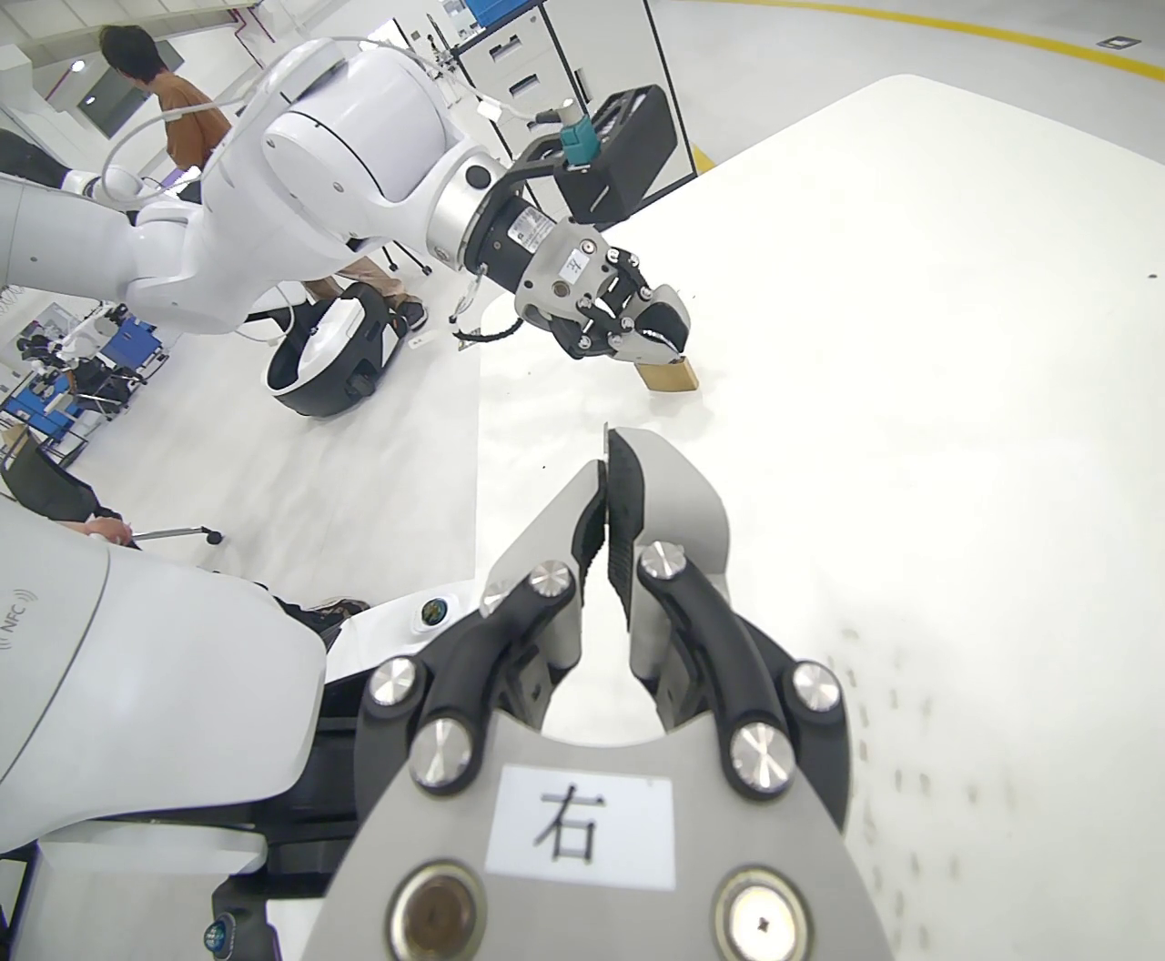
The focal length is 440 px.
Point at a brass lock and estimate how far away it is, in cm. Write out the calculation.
Pixel: (671, 377)
Edges: (643, 381), (694, 373)
Apparent span = sqrt((694 - 643)**2 + (381 - 373)**2) = 52 px
Actual span ~ 4.1 cm
Depth = focal length * actual span / apparent span = 440 * 4.1 / 52 = 34.7 cm
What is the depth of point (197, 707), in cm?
29.8
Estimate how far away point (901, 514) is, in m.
0.228
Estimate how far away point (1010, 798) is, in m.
0.152
